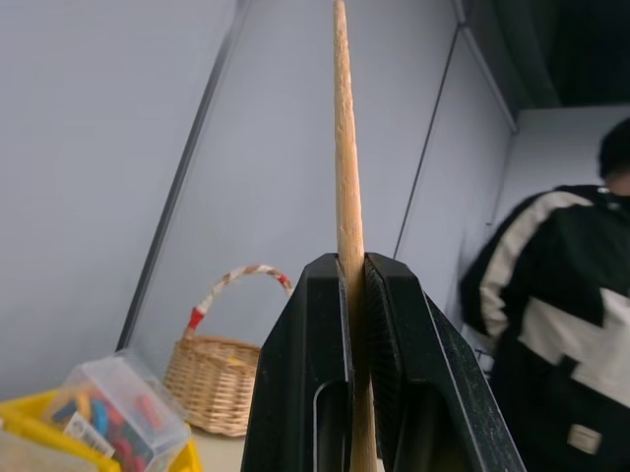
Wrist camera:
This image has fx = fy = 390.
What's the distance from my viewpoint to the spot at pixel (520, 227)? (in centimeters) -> Roughly 94.1 centimeters.
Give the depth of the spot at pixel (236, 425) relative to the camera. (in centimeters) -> The depth is 54.3 centimeters.
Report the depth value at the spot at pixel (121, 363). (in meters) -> Roughly 0.385 meters from the viewpoint.
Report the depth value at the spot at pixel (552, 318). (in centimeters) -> It's 91.3 centimeters away.
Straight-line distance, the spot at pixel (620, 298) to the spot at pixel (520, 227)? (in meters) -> Straight line: 0.276 meters.
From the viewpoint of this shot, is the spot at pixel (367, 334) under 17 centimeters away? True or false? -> True.
